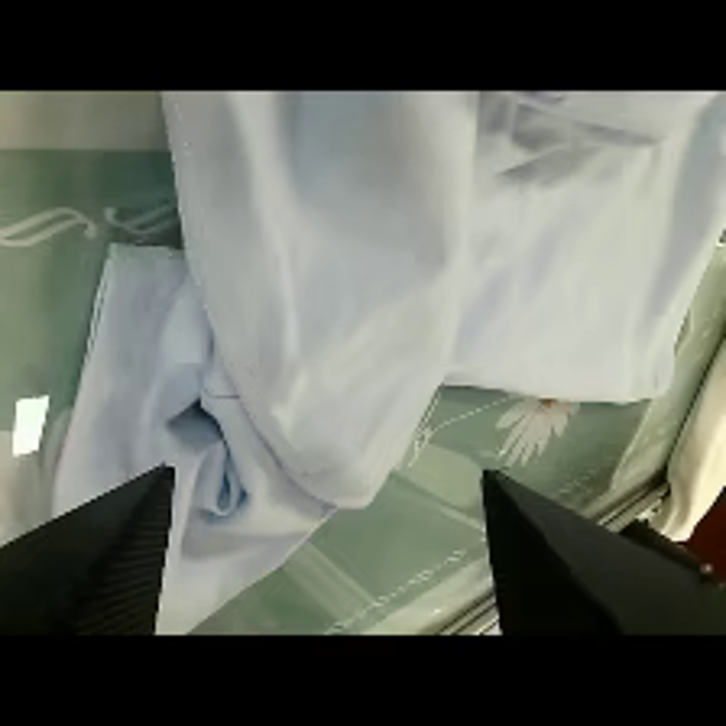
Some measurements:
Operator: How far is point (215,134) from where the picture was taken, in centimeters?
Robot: 22.1 centimeters.
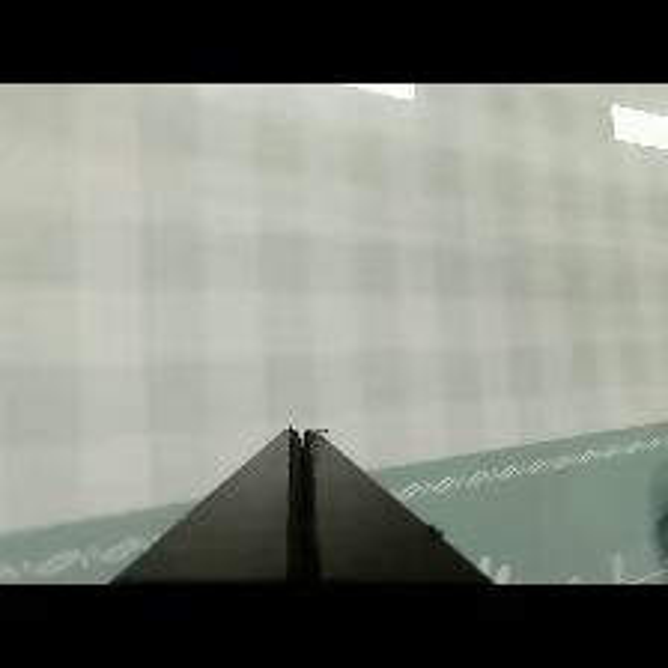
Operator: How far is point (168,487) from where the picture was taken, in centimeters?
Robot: 41.1 centimeters.
